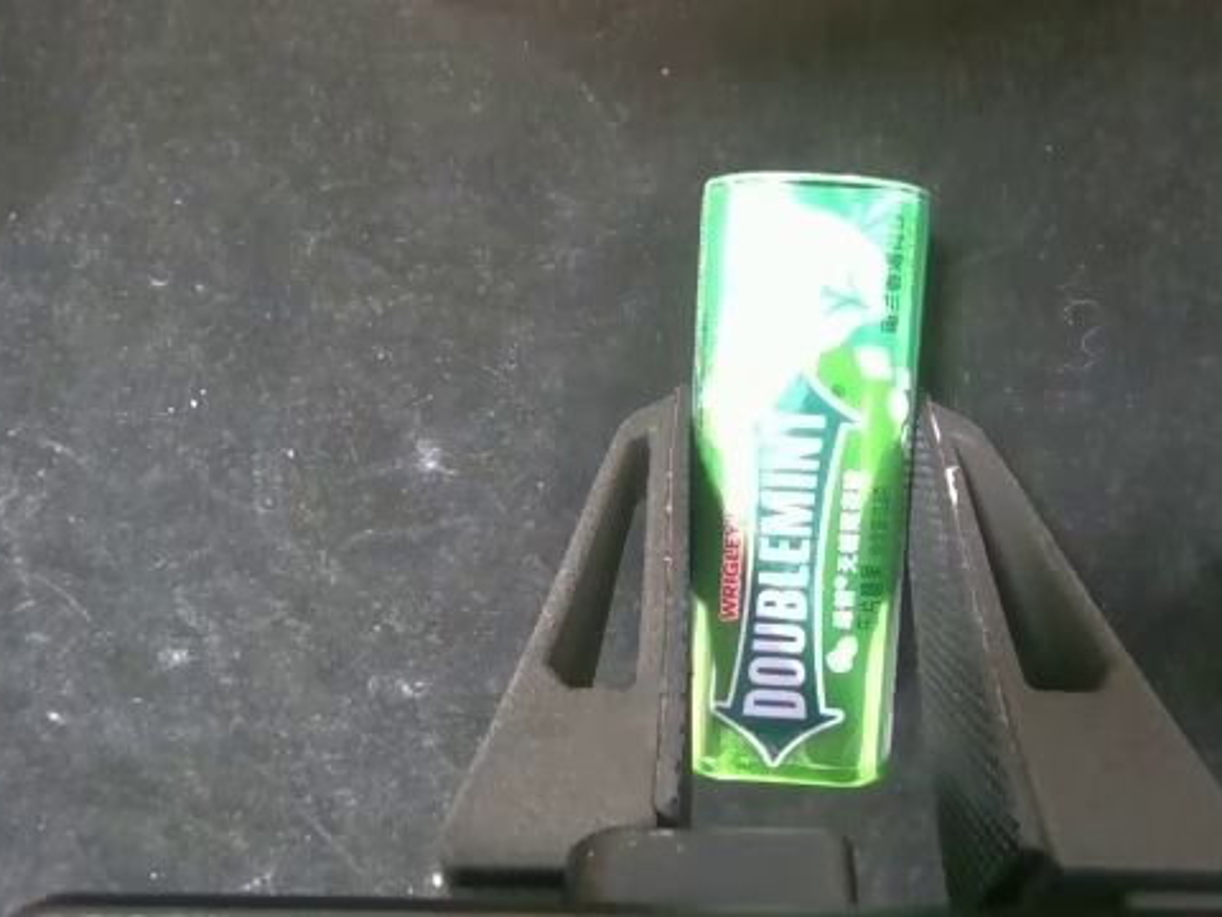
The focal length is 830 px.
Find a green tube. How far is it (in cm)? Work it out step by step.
Pixel: (815, 238)
Edge pixels: (775, 779), (818, 177)
Size in pixels = sqrt((818 - 775)^2 + (779 - 177)^2) = 604 px
True size: about 7.9 cm
Distance from the camera = focal length * true size / size in pixels = 830 * 7.9 / 604 = 10.9 cm
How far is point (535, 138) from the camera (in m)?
0.120
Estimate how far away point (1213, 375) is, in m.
0.120
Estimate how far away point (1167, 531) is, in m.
0.122
